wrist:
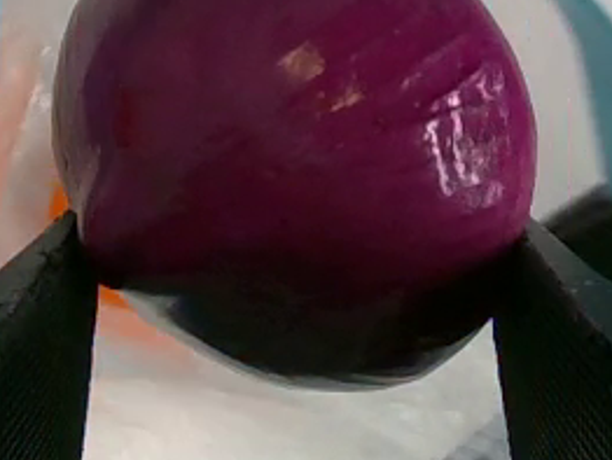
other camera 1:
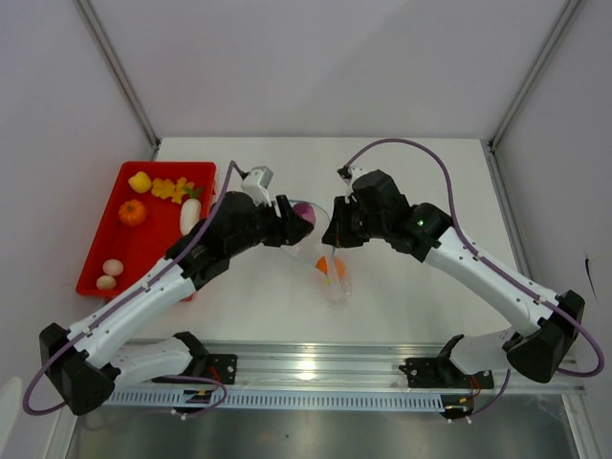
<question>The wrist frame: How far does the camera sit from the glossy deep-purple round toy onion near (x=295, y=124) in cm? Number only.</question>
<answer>11.0</answer>
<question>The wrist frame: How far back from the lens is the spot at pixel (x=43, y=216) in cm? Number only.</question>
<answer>38.2</answer>
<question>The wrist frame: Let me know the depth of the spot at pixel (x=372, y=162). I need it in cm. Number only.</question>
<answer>11.2</answer>
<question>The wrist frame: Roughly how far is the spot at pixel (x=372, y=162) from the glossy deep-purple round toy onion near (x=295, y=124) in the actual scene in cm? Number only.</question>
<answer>1.1</answer>
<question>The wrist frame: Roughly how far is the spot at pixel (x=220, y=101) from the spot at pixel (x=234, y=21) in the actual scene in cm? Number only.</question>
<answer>1.0</answer>
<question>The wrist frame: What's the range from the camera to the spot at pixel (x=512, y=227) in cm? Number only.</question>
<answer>12.6</answer>
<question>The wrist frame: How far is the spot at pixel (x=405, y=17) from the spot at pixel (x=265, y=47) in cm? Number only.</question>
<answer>1.9</answer>
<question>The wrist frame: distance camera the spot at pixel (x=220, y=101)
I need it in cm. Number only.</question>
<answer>11.0</answer>
